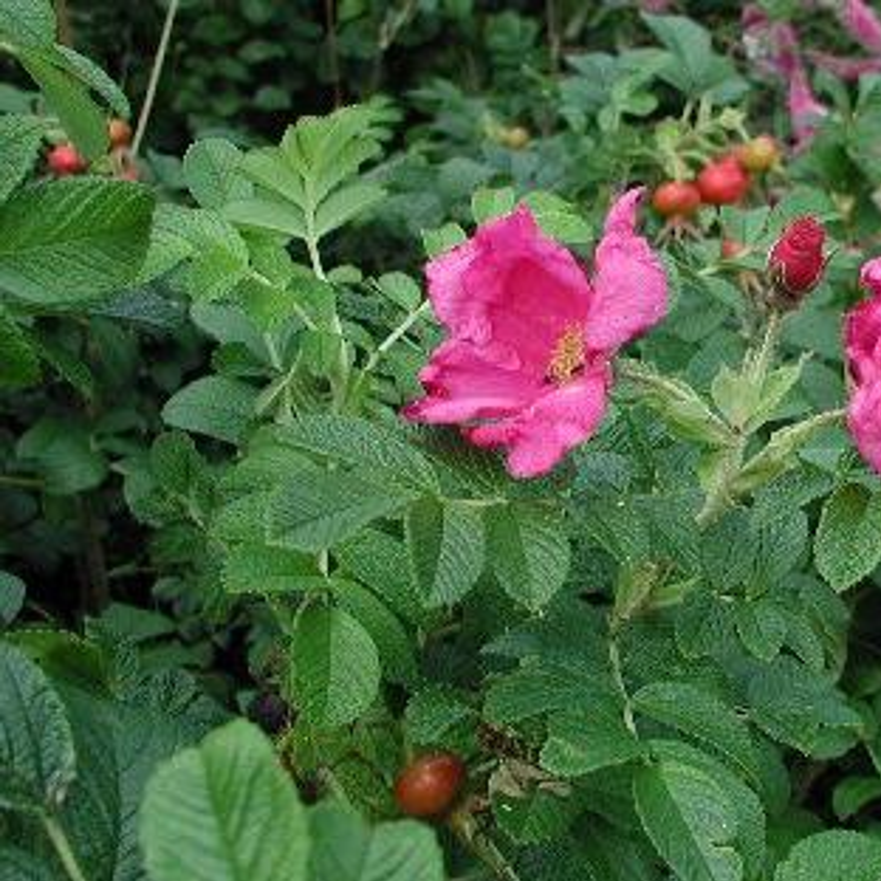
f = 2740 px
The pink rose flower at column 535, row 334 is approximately 3.2 inches in width.
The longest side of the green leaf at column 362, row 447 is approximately 1.7 inches.
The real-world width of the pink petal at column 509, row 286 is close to 1.7 inches.
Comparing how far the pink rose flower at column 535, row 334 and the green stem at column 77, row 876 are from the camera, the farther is the pink rose flower.
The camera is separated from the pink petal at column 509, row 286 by 29.3 inches.
